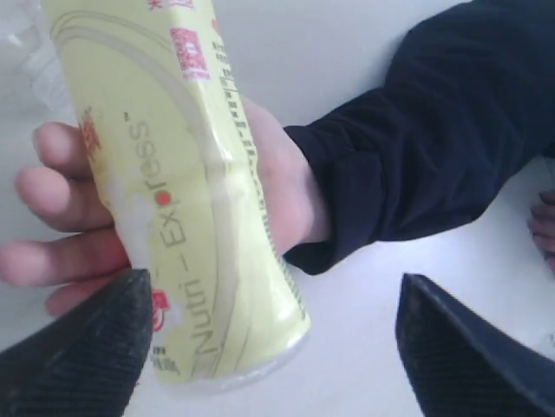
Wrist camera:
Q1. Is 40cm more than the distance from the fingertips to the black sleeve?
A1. yes

